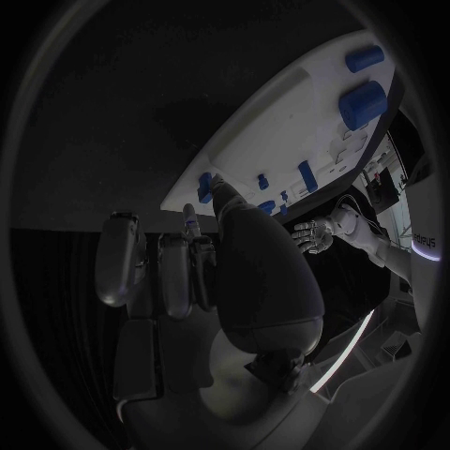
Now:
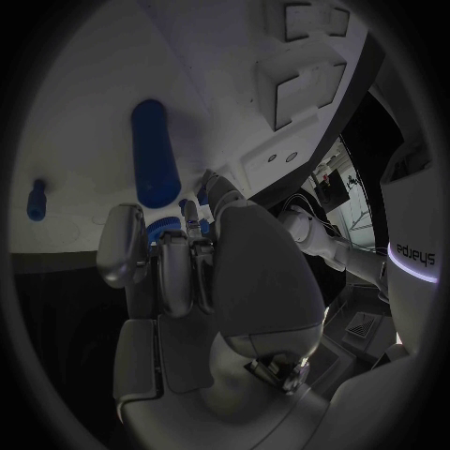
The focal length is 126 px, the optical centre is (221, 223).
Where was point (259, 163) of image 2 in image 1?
[324, 174]
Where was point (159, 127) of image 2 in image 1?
[309, 172]
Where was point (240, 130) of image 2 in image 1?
[319, 161]
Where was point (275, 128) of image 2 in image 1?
[334, 164]
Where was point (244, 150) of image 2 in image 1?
[318, 168]
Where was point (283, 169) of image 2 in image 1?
[336, 175]
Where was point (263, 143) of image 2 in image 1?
[327, 165]
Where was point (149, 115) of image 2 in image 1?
[306, 167]
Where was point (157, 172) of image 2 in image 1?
[313, 186]
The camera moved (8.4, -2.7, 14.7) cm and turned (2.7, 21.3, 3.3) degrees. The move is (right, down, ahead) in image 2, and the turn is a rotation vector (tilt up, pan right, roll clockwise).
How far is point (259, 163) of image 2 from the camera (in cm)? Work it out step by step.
In image 1: (324, 174)
Lens distortion: too large to triangulate
Estimated depth: about 15.1 cm
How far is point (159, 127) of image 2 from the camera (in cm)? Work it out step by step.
In image 1: (309, 172)
Lens distortion: too large to triangulate
Estimated depth: about 4.0 cm
